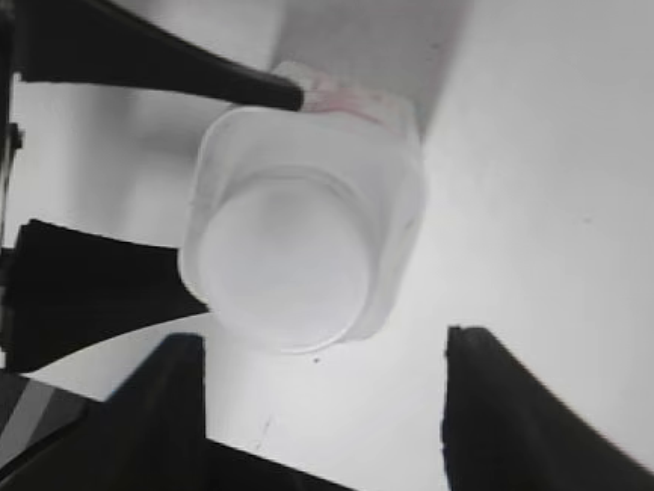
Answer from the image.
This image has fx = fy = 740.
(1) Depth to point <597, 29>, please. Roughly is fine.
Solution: Maybe 0.25 m.
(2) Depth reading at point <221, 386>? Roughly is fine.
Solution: The camera is 0.31 m from point <221, 386>.
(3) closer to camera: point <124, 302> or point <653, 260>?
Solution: I'd say point <124, 302>.
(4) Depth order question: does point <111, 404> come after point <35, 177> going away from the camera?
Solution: nope
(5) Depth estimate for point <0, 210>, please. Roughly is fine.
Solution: I'd say 0.19 m.
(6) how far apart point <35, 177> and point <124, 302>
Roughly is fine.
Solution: Roughly 0.13 m in a straight line.
